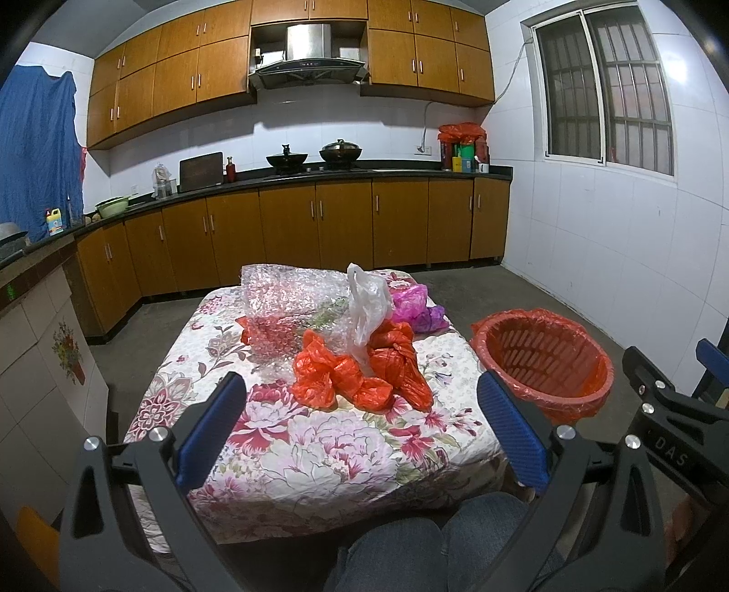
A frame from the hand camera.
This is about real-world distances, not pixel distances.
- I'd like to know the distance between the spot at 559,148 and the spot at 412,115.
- Approx. 1.29 meters.
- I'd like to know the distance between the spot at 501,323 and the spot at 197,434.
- Approx. 0.56 meters.
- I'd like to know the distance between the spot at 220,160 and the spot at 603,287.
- Approx. 2.91 meters.
